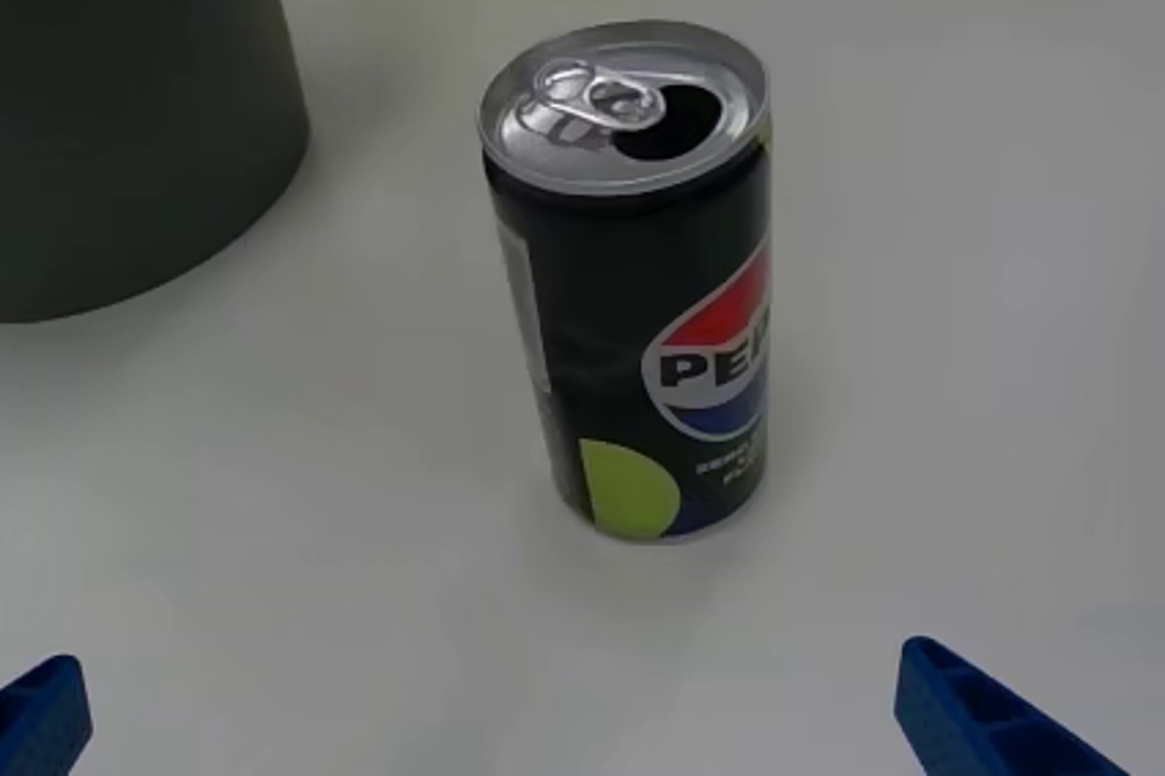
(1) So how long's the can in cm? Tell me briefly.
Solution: Approximately 11.1 centimetres.
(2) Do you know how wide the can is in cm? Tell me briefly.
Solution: 4.9 centimetres
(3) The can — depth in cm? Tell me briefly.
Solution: Estimated at 17.8 centimetres.
